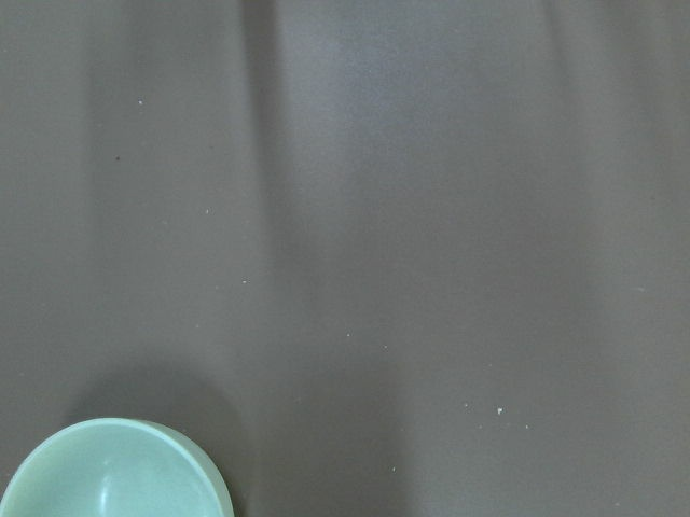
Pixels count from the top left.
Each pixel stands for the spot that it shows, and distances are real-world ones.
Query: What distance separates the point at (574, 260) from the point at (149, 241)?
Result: 27.7 centimetres
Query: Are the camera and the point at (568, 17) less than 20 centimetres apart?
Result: No
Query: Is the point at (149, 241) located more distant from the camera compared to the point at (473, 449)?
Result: Yes
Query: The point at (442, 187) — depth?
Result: 32.0 centimetres
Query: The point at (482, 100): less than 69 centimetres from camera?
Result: Yes
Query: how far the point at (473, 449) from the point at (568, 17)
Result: 28.0 centimetres
